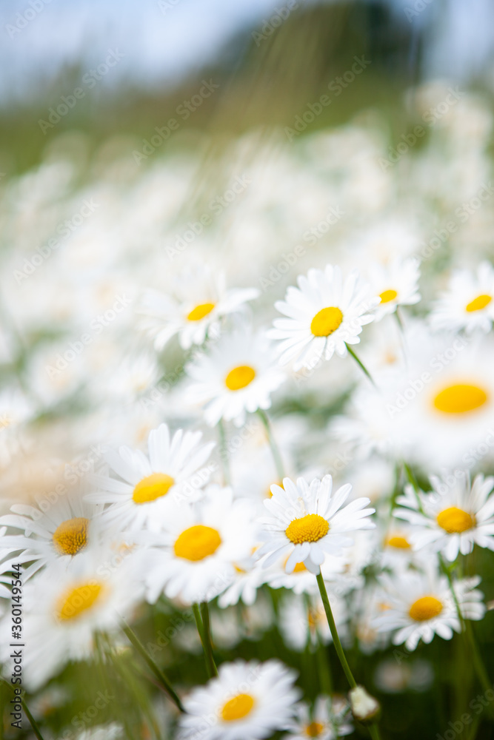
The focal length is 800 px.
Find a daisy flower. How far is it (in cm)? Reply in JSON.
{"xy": [149, 479], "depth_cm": 26.4}
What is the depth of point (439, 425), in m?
0.245
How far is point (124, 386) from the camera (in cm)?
35.3
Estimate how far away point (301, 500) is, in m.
0.250
